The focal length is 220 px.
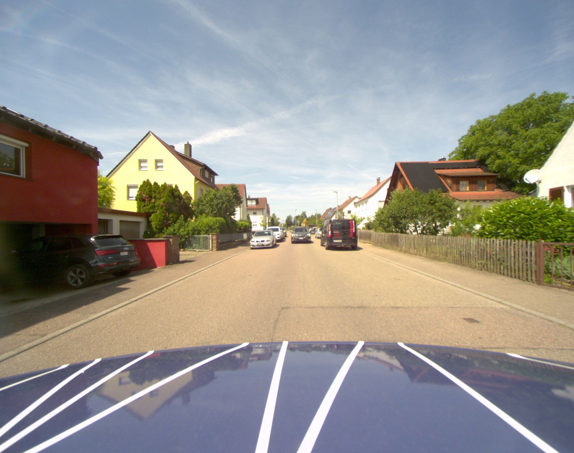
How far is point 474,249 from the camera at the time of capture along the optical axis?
7077 millimetres

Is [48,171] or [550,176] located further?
[550,176]

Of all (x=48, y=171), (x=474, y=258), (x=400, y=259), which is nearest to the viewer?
(x=474, y=258)

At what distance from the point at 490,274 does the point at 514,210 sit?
6.89ft

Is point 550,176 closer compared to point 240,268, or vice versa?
point 240,268

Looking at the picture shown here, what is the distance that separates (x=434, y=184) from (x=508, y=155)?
726cm

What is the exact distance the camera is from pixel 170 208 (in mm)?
15589

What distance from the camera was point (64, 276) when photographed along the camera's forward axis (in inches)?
255

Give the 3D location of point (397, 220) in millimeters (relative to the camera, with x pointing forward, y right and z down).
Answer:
(13280, 6483, -356)

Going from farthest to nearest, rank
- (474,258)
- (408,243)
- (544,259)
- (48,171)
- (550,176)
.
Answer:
(550,176) > (408,243) > (48,171) > (474,258) > (544,259)

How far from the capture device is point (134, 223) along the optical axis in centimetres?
1452

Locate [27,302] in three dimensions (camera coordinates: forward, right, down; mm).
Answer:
(6598, -7729, 2258)

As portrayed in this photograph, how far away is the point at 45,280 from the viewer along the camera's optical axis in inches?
253

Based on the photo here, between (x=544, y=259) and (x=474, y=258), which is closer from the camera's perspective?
(x=544, y=259)

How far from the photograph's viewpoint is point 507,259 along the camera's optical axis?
5.95 m

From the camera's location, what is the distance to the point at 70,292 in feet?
21.0

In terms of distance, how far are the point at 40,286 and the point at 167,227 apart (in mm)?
9392

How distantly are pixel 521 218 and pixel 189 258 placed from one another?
13.9 m

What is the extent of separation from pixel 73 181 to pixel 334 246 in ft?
41.0

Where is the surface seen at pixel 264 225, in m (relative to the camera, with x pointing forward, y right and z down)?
(53.13, -5.47, -0.22)

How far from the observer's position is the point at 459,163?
2732 centimetres

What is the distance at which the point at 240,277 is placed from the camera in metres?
7.65

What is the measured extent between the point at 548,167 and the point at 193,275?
18599 mm
